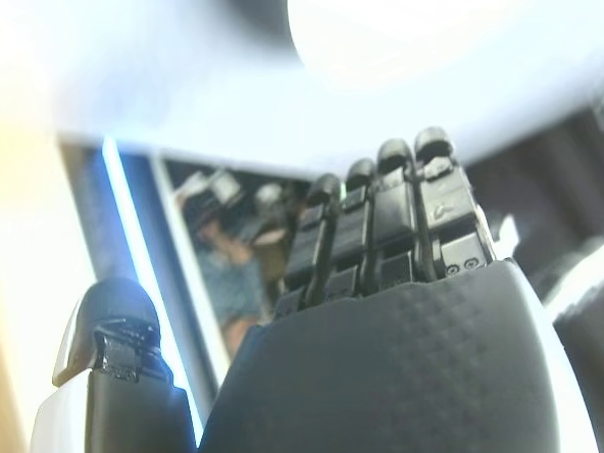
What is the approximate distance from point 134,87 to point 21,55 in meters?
0.062

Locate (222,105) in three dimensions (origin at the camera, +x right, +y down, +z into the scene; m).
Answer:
(-0.065, -0.100, 0.291)

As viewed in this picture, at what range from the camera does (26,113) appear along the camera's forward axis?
223 mm

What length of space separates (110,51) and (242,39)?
0.079 meters

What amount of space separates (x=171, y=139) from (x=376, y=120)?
0.249 m

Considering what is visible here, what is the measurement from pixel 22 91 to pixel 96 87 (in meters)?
0.038

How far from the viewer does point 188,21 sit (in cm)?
20.8

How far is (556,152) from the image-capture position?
750mm

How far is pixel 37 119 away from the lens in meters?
0.231

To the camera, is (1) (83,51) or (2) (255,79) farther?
(2) (255,79)

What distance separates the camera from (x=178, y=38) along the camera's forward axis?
21.5 cm

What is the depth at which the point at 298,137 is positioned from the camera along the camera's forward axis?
39.3 centimetres

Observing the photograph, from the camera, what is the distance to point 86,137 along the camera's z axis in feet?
0.866

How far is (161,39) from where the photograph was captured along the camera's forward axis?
212mm

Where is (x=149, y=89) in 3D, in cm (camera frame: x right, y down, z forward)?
(-10.5, -9.4, 24.5)

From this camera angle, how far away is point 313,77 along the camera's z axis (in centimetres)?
29.9

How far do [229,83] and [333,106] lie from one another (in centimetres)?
12.7

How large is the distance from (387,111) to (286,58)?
0.191 metres

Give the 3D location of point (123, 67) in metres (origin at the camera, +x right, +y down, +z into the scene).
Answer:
(-0.110, -0.098, 0.221)

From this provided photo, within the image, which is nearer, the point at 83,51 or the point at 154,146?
the point at 83,51
